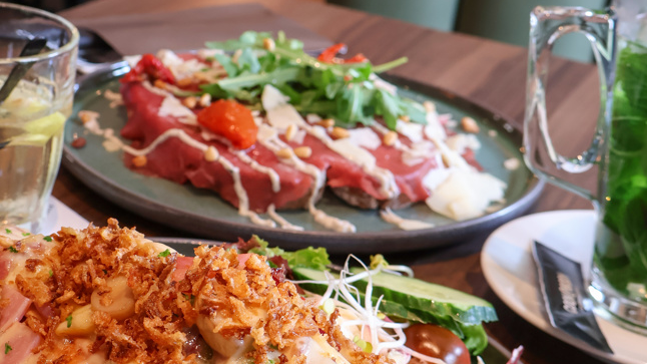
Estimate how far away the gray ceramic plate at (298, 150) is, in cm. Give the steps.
Endpoints: (66, 146), (542, 189)
Physical span ≈ 25.5 cm
Span in the image = √((542 - 66)² + (189 - 146)²) = 478 px
Focal length ≈ 1260 px
Distance = focal length · physical span / span in the image = 1260 · 25.5 / 478 = 67.2 cm
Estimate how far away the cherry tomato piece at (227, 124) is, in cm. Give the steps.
Endpoints: (201, 109), (254, 143)
Physical span ≈ 3.5 cm
Span in the image = √((254 - 201)² + (143 - 109)²) = 63 px
Distance = focal length · physical span / span in the image = 1260 · 3.5 / 63 = 70.0 cm
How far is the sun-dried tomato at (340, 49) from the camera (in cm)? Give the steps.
Endpoints: (317, 59), (368, 59)
Physical span ≈ 3.3 cm
Span in the image = 368 - 317 = 51 px
Distance = focal length · physical span / span in the image = 1260 · 3.3 / 51 = 81.5 cm
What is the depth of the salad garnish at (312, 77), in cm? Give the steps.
Endpoints: (222, 65), (424, 110)
Physical span ≈ 12.5 cm
Span in the image = √((424 - 222)² + (110 - 65)²) = 207 px
Distance = focal length · physical span / span in the image = 1260 · 12.5 / 207 = 76.1 cm
